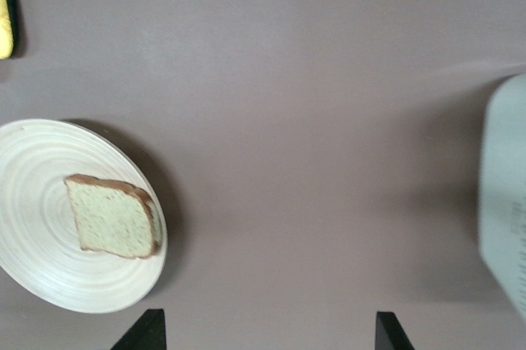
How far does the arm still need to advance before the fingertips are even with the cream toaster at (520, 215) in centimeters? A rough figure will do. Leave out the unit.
16
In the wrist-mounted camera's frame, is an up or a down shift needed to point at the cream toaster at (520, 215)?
up
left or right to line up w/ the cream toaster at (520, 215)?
right
